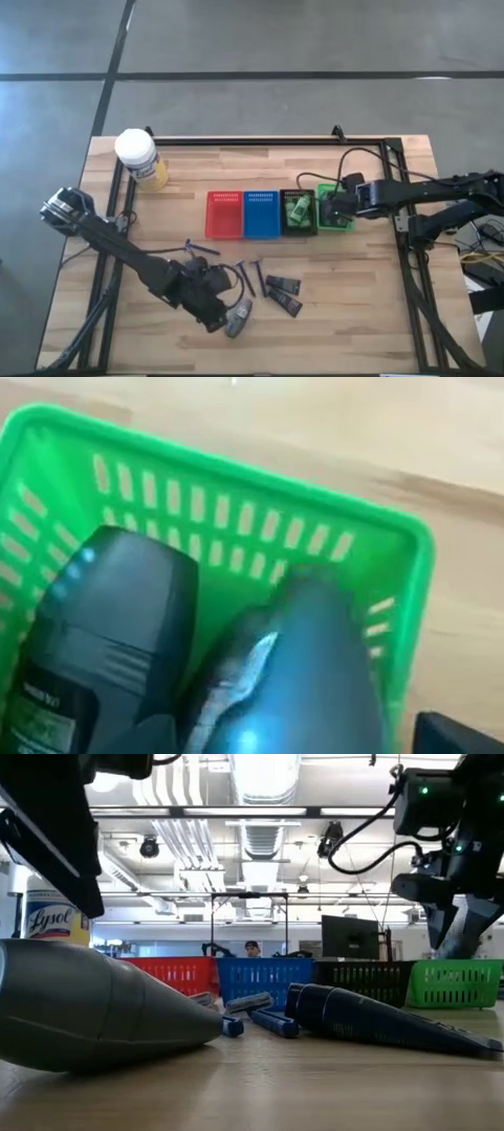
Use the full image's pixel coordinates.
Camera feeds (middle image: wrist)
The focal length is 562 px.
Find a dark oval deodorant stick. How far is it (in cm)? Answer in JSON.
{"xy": [94, 661], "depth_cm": 14.4}
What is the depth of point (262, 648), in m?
0.127
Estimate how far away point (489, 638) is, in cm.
20.1
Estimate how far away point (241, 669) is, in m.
0.132
